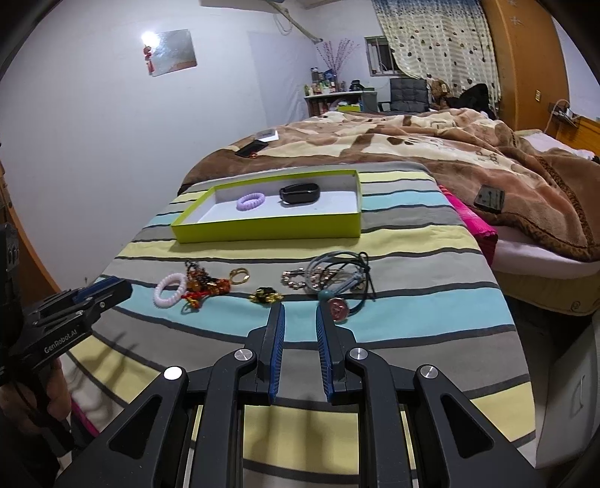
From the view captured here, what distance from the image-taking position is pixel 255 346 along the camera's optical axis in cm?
8.5

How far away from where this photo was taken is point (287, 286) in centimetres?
22.4

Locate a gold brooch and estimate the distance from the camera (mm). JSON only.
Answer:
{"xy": [265, 295], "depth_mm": 208}

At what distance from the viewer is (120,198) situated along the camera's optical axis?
1.166 metres

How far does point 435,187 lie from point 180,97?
5.751ft

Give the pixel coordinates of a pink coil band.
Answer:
[170, 289]

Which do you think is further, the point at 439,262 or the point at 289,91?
the point at 289,91

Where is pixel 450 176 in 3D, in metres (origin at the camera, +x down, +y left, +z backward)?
(-0.210, -0.419, -0.513)

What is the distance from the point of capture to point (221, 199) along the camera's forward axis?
0.432 meters

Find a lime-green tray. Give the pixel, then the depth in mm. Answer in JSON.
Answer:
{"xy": [270, 230], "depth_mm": 282}

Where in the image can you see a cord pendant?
(330, 280)

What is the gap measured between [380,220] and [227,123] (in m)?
1.854

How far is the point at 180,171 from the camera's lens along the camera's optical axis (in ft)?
4.850

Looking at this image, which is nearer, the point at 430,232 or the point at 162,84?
the point at 430,232

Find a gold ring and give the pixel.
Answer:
(239, 276)

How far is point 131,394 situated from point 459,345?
280 millimetres

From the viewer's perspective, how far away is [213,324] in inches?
7.83

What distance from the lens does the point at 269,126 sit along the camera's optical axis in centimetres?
201.7

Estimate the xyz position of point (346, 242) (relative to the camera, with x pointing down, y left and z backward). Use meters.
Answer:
(-0.011, -0.055, -0.259)

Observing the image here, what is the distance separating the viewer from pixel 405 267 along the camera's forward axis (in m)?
0.212

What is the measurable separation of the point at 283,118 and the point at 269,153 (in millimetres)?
1571

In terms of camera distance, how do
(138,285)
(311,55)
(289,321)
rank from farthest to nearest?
(311,55)
(138,285)
(289,321)

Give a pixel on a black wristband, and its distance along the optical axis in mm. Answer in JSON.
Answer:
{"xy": [300, 192], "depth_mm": 346}
